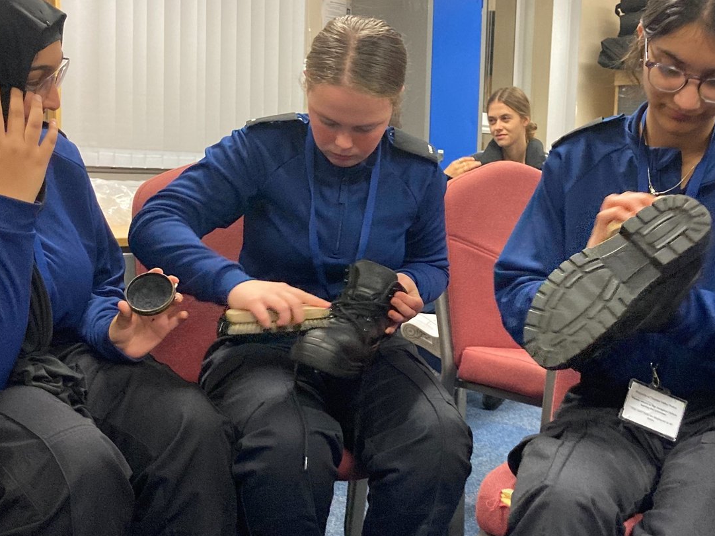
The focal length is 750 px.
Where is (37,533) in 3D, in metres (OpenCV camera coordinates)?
(-0.34, 0.28, 0.79)

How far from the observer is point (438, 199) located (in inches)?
53.6

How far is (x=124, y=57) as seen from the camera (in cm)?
279

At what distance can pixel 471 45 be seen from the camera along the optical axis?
3600 mm

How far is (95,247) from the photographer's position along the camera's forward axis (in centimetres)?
117

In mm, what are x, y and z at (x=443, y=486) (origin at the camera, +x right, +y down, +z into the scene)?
(120, 308, 1059)

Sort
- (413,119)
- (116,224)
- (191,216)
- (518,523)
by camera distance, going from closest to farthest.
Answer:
1. (518,523)
2. (191,216)
3. (116,224)
4. (413,119)

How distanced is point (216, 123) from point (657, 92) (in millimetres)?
2339

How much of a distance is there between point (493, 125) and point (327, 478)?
2.70 metres

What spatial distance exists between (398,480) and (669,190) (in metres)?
0.56

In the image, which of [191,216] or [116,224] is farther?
[116,224]

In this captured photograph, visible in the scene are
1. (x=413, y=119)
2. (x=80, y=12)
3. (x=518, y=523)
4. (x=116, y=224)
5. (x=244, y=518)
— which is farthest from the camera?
(x=413, y=119)

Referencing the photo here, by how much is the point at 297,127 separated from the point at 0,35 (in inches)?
20.2

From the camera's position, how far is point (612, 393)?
1.04m

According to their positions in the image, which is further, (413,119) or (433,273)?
(413,119)

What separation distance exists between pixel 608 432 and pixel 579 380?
185mm

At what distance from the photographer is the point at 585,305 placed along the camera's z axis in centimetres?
81

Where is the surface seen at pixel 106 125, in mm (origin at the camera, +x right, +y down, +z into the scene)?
(-923, -527, 2762)

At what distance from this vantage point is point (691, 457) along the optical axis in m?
0.90

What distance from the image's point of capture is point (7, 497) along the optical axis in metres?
0.79

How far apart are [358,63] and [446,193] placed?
0.55m

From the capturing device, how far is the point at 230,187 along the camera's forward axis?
127 cm
